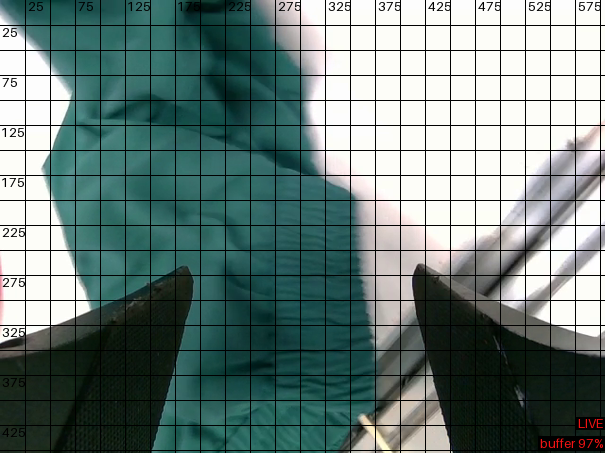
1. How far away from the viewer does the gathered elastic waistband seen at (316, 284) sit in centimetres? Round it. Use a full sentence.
The gathered elastic waistband seen at (316, 284) has a depth from the camera of 18 cm.
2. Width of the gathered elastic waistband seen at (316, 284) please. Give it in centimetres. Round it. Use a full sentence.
Side to side, the width of the gathered elastic waistband seen at (316, 284) is about 5 cm.
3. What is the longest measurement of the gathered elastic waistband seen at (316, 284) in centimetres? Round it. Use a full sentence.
At its longest, the gathered elastic waistband seen at (316, 284) measures roughly 12 cm.
